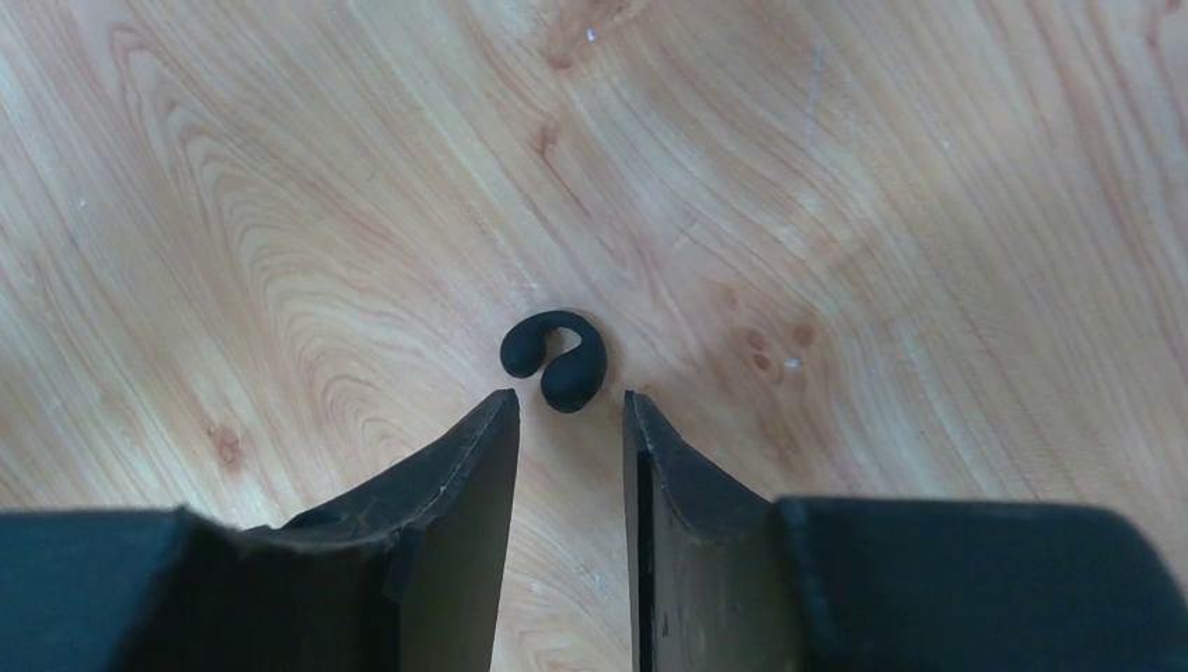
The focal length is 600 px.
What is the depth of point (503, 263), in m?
0.158
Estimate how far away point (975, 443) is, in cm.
13.2
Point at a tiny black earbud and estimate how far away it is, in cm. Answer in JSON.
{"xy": [575, 371], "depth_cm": 14.9}
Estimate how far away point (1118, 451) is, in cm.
12.5
